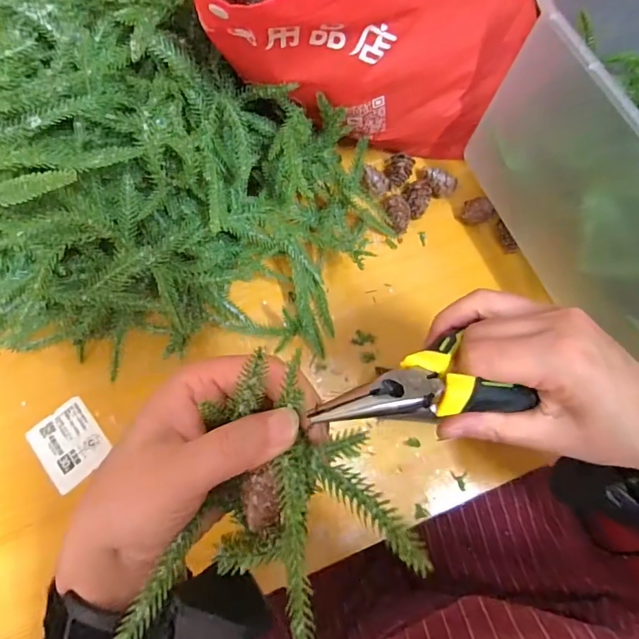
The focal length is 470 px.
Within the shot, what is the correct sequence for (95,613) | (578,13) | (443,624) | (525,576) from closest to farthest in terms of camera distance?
1. (95,613)
2. (443,624)
3. (578,13)
4. (525,576)

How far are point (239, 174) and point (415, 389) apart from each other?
25.0 centimetres

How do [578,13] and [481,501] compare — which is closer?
[578,13]

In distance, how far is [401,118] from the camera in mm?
372

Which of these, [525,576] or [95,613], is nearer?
[95,613]

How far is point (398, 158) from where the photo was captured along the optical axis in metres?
0.438

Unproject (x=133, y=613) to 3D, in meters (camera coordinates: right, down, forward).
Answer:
(-0.073, 0.112, 0.195)

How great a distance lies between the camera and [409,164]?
1.427 feet

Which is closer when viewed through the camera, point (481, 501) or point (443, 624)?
point (443, 624)

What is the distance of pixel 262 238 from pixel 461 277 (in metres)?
0.180

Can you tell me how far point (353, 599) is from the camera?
1.380ft

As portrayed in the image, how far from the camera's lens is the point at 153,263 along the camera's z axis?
0.337 meters

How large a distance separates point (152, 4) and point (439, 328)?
285mm

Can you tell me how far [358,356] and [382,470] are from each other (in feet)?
0.296

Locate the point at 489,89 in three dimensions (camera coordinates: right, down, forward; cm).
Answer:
(14.3, -19.7, 38.9)

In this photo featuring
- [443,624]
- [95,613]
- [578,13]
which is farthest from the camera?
[578,13]

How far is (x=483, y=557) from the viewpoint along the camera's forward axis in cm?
41.5

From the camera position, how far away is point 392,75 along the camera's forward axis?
1.058ft

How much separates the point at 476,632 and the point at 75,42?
44.4 cm

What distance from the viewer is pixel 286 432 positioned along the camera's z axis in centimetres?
18.5

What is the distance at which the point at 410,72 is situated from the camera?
32.9 cm

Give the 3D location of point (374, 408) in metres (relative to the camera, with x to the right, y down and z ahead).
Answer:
(0.021, 0.033, 0.195)

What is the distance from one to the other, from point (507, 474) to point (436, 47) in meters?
0.324
